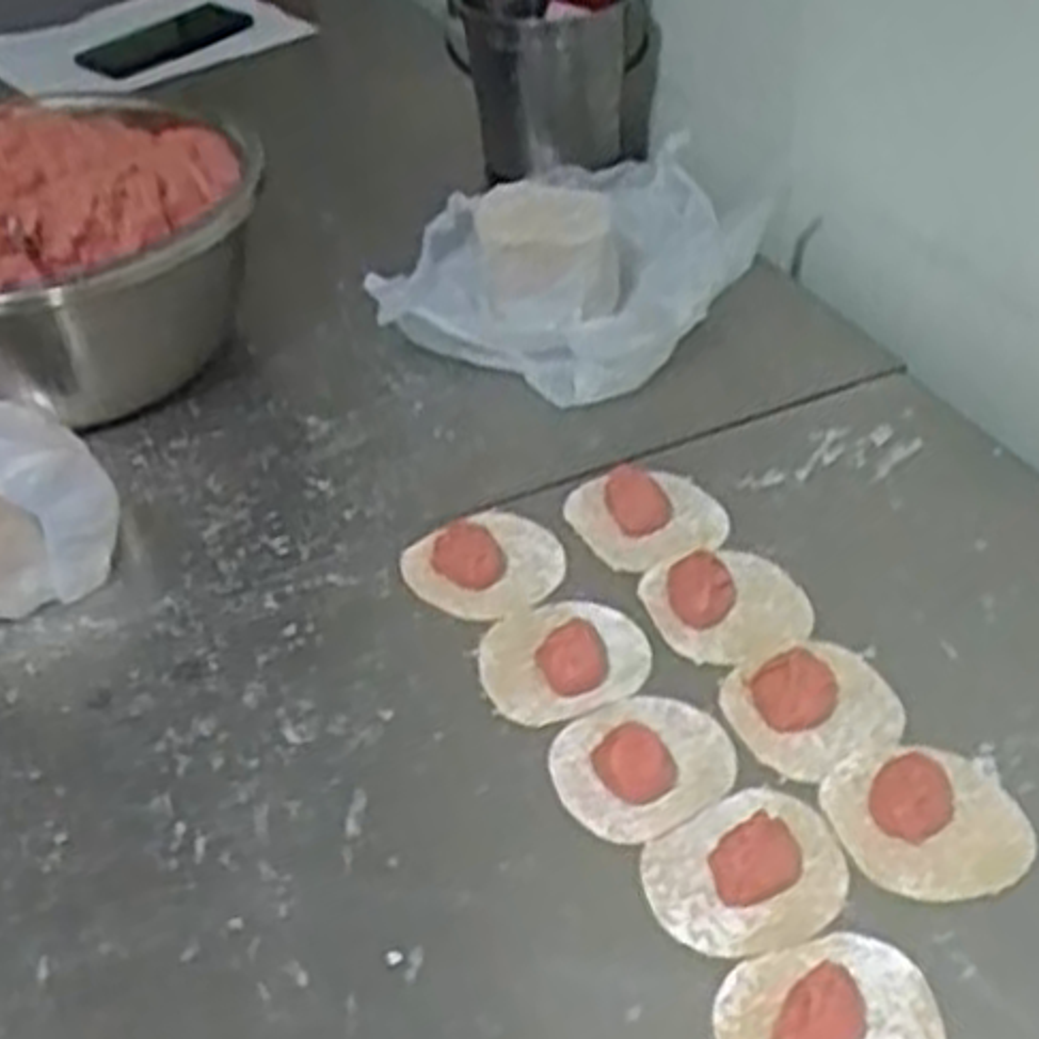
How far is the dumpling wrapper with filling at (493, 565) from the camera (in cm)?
78.0
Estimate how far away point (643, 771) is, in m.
0.659
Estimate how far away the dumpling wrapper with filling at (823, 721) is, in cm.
69.1
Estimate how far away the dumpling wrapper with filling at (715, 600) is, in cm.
74.6
